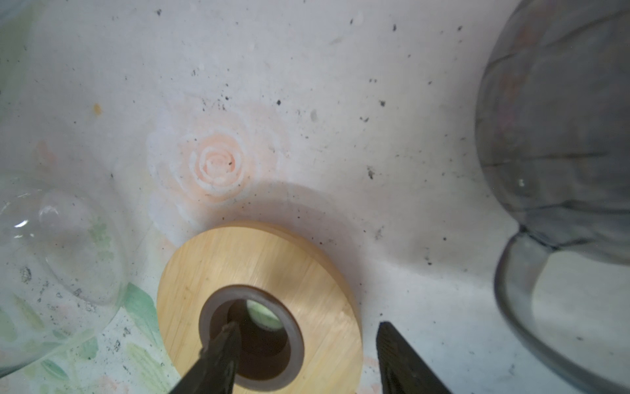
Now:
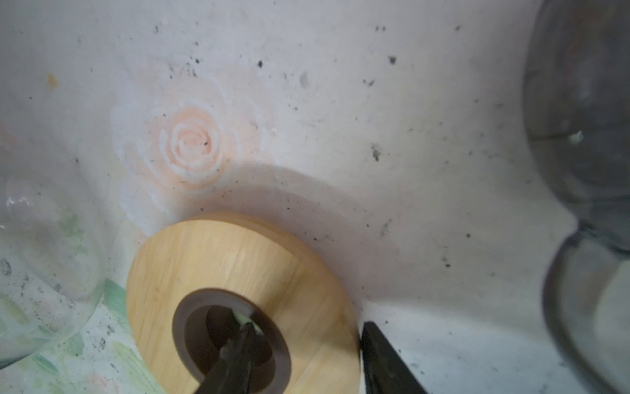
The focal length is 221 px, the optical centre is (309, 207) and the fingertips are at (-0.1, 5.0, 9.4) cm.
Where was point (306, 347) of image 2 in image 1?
[317, 332]
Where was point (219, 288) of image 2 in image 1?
[243, 284]
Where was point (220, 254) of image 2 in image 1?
[245, 255]
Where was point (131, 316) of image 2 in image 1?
[161, 314]
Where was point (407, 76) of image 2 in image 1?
[394, 115]
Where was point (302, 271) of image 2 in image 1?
[314, 266]
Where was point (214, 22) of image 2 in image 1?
[243, 69]
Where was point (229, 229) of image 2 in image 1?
[254, 234]
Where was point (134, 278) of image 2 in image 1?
[166, 280]
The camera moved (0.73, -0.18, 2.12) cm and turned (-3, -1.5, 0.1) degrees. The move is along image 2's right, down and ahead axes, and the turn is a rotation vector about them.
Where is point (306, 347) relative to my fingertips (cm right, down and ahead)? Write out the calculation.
Same point in image 1: (317, 332)
Lens distortion: small
Without the rotation = (317, 332) rotated by (3, 1.5, -0.1) degrees = (323, 317)
Shift in y = 317 - 347 = -30 px
Pixels from centre = 317 - 207 = 110 px
Depth = (focal length * move down - pixels from centre * move ahead) / shift = (221 * (-0.18) - 110 * 2.12) / (-30) = (-39.78 - 233.2) / (-30) = -272.98 / (-30) = 9.1 cm
Right of the camera: about -0.1 cm
Down from the camera: about 5.4 cm
From the fingertips = (right, down, depth) - fingertips = (-0.1, 5.4, 9.1) - (-0.1, 5.0, 9.4) = (0.0, 0.4, -0.3) cm
If I closed now, would that point be between the fingertips? yes
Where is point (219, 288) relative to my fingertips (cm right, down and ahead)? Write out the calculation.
Same point in image 1: (243, 284)
Lens distortion: small
Without the rotation = (243, 284) rotated by (3, 1.5, -0.1) degrees = (250, 271)
Shift in x = 250 - 219 = 31 px
Pixels from centre = 250 - 309 = -59 px
Depth = (focal length * move right - pixels from centre * move ahead) / shift = (221 * 0.73 - (-59) * 2.12) / 31 = (161.33 - (-125.08)) / 31 = 286.41 / 31 = 9.2 cm
Right of the camera: about -3.7 cm
Down from the camera: about 3.1 cm
From the fingertips = (right, down, depth) - fingertips = (-3.7, 3.1, 9.2) - (-0.1, 5.0, 9.4) = (-3.6, -1.9, -0.2) cm
If I closed now, would that point be between the fingertips? no
